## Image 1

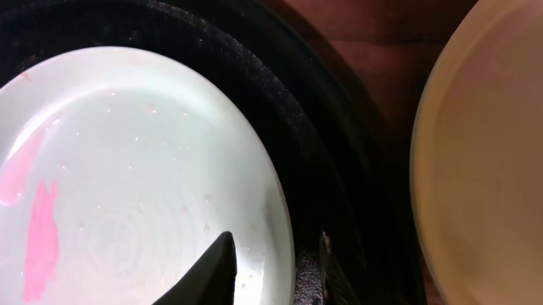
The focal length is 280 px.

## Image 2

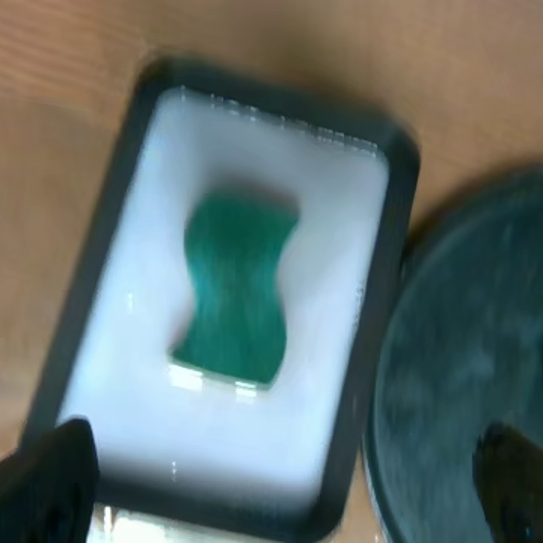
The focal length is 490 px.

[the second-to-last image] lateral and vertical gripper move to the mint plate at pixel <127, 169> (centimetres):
7.1 to the left; 0.6 up
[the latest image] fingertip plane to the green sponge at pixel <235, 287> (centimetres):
19.7
